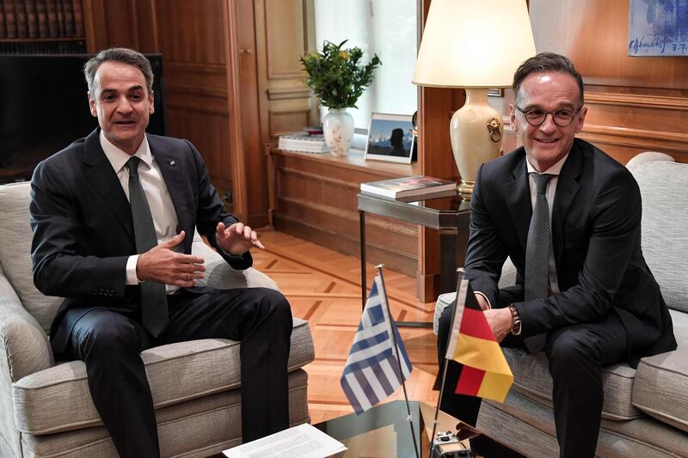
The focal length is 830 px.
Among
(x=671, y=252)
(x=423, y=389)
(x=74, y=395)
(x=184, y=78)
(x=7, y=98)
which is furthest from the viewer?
(x=184, y=78)

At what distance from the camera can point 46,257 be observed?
2117mm

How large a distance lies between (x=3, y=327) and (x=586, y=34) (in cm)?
215

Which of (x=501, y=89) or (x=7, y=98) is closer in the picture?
(x=501, y=89)

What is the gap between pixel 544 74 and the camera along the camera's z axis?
2.07m

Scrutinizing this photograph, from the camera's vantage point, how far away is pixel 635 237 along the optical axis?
6.68 ft

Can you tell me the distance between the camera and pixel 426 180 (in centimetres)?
329

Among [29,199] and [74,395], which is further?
[29,199]

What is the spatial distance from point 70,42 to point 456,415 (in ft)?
15.2

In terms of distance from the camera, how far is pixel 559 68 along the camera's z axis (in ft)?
6.77

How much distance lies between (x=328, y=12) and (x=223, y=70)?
77 cm

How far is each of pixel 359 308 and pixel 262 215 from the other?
165 centimetres

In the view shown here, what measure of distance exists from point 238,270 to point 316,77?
2.27 m

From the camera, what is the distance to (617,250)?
200 cm

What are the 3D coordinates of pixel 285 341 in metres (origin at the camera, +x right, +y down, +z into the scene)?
(-0.16, 0.30, 2.21)

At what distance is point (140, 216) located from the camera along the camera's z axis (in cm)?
226

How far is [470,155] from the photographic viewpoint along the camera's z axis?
3021 millimetres

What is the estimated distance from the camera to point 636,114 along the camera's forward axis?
284cm

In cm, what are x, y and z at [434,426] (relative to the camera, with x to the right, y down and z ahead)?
(18, 38, 160)

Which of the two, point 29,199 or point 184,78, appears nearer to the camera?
point 29,199

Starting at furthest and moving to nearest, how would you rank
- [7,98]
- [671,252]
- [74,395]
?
[7,98]
[671,252]
[74,395]

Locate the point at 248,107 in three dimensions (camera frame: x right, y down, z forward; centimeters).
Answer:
(-58, -74, 504)

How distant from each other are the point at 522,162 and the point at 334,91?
246 centimetres
